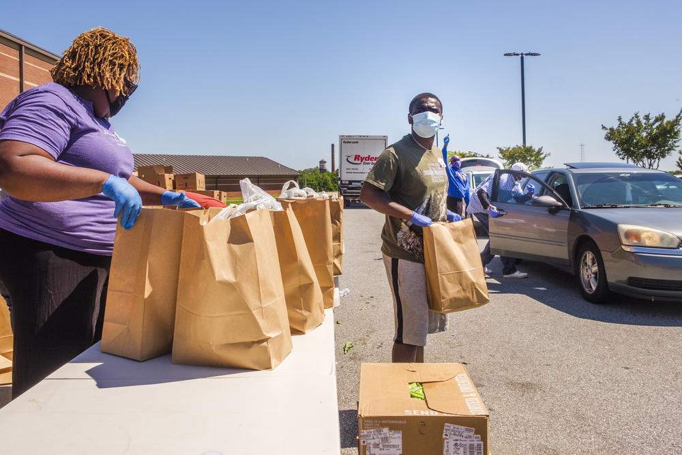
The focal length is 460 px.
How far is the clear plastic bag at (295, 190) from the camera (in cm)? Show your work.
Edges: (279, 196), (307, 196)
Actual span ≈ 23.2 cm
Span in pixels = 307 - 279 = 28 px
Depth = focal length · actual span / span in pixels = 460 · 23.2 / 28 = 381.1 cm
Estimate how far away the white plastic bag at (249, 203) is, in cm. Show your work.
Edges: (213, 218), (282, 206)
Actual span ≈ 31.1 cm
Span in pixels = √((282 - 213)² + (218 - 206)²) = 70 px
Depth = focal length · actual span / span in pixels = 460 · 31.1 / 70 = 204.4 cm
